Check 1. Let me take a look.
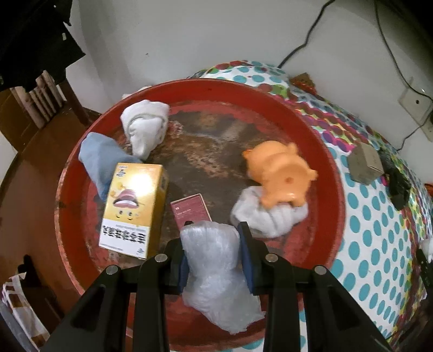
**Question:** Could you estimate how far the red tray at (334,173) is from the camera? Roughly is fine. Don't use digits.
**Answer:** One hundred forty-eight millimetres.

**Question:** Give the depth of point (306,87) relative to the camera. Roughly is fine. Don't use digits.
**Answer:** Two hundred eighty-three millimetres.

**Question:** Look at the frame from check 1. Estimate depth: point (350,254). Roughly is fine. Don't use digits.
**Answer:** One hundred forty-one millimetres.

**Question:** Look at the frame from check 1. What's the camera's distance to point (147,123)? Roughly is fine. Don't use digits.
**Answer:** One hundred sixty-five millimetres.

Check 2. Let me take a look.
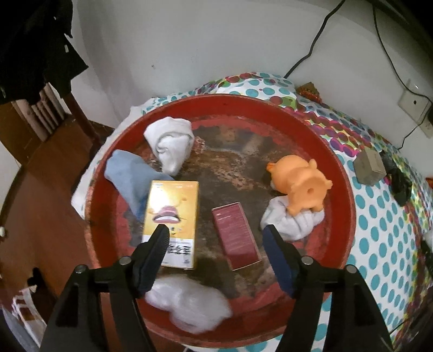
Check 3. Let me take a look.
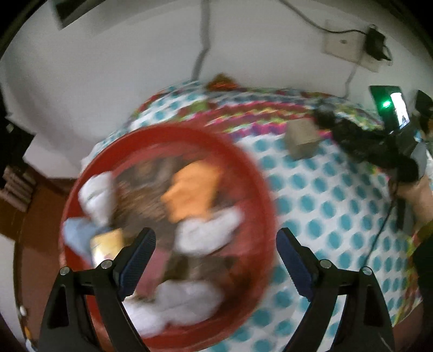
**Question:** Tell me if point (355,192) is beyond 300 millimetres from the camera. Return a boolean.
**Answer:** False

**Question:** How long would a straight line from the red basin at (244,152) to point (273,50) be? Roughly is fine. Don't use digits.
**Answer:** Two hundred fifty-eight millimetres.

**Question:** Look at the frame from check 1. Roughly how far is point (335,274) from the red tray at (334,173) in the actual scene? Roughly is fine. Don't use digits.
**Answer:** One hundred fifteen millimetres.

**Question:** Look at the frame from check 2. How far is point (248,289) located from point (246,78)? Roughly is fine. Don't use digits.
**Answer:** Three hundred seventy millimetres.

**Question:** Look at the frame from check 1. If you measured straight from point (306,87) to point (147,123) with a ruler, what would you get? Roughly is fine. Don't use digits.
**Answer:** Three hundred thirty-three millimetres.

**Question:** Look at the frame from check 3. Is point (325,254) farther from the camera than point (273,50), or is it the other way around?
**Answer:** Point (273,50).

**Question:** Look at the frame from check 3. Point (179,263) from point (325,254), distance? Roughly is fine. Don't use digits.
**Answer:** One hundred eighty-three millimetres.

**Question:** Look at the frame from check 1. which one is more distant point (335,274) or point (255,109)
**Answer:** Point (255,109).

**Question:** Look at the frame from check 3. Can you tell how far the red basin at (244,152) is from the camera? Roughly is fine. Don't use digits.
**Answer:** Two hundred two millimetres.

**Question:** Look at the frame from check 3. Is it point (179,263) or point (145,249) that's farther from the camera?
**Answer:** Point (179,263).

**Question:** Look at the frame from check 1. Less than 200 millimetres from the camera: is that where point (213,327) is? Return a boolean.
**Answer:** True

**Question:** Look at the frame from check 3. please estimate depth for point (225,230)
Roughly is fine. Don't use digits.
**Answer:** One hundred seventy-one millimetres.

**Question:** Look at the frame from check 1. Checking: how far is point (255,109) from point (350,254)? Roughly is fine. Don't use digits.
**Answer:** Two hundred forty-five millimetres.

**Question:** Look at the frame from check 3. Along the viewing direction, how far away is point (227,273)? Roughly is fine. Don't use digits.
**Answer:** One hundred seventy-one millimetres.

